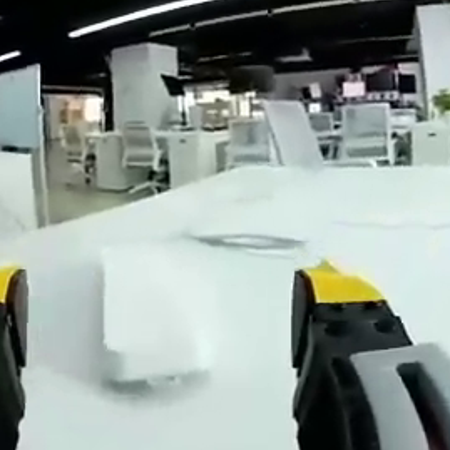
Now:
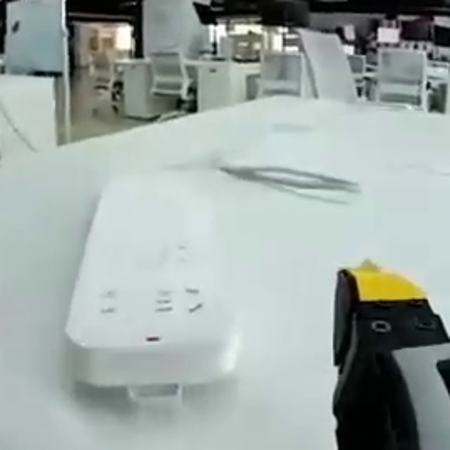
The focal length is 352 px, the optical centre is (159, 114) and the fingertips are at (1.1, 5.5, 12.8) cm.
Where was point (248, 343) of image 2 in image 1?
[220, 376]
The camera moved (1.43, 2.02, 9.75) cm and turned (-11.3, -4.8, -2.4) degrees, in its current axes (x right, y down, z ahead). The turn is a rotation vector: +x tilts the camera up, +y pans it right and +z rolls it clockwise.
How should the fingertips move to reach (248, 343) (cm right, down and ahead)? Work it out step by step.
Match in image 1: (220, 376)
Lens distortion: too large to triangulate
Depth by eye ≈ 15.1 cm
Right of the camera ≈ 4.6 cm
Down from the camera ≈ 12.0 cm
From the fingertips = (right, down, depth) - fingertips = (4.6, 12.0, 15.1) - (1.1, 5.5, 12.8) = (3.5, 6.5, 2.3) cm
Is that point where the fingertips would close? no
